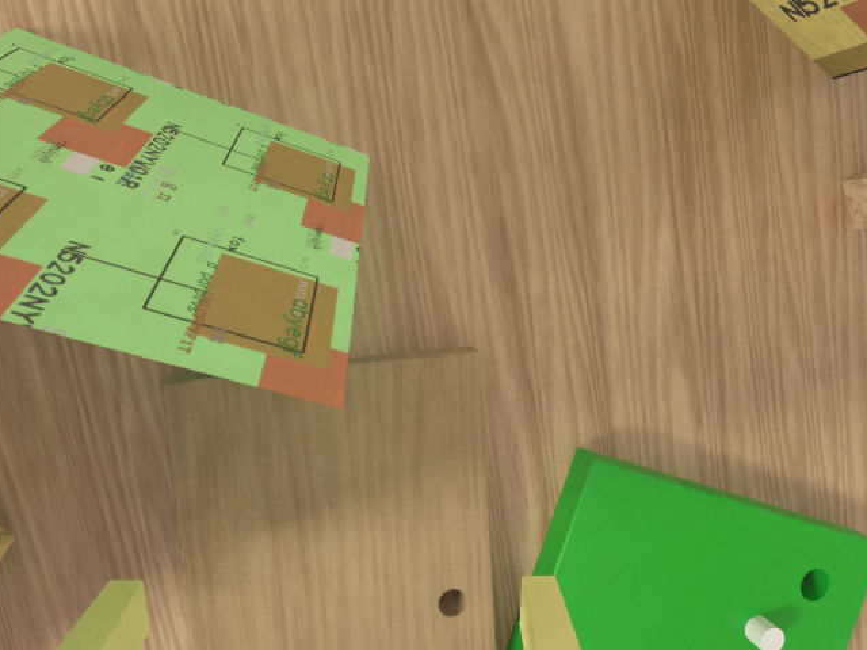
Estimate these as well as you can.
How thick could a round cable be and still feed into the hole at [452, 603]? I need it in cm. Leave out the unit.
0.9
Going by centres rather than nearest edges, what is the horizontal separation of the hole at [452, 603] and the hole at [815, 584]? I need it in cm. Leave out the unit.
12.6
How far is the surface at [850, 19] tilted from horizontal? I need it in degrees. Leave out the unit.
90
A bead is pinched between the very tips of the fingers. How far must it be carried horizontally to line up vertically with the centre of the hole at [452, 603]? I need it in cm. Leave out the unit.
4.4
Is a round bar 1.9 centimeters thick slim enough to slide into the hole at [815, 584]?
No.
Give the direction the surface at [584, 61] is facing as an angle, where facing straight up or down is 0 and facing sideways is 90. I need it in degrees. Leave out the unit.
0
